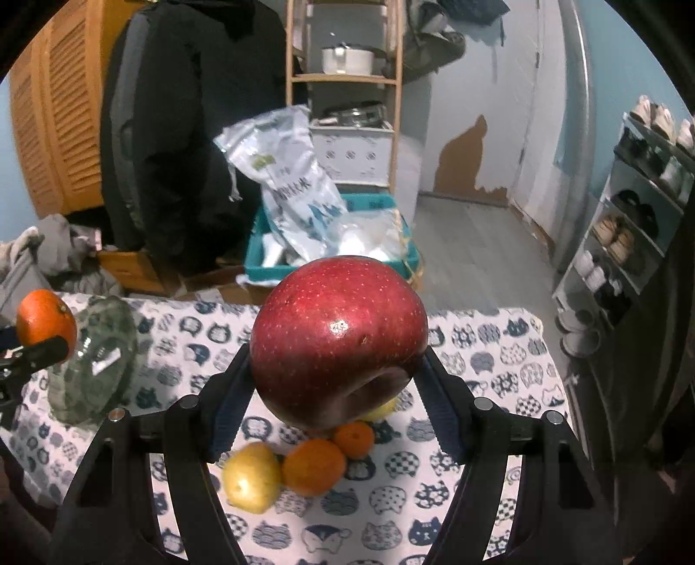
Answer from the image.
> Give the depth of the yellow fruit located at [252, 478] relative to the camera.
191 millimetres.
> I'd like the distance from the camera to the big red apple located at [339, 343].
81 millimetres.
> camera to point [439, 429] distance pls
79 millimetres.
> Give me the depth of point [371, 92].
792 millimetres.
